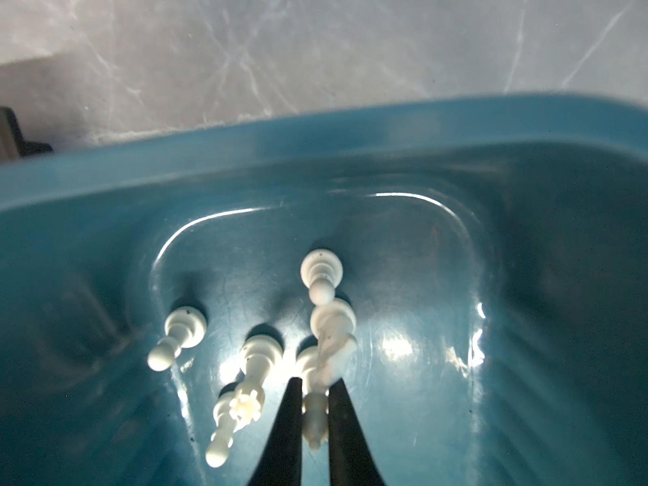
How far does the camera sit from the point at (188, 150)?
3.6 cm.

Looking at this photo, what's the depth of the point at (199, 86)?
9.3 cm.

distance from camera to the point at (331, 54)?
9.2 cm.

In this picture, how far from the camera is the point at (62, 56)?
9.0 cm.

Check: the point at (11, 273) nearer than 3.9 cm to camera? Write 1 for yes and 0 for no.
0

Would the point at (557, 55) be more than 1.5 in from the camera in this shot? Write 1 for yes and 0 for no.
1

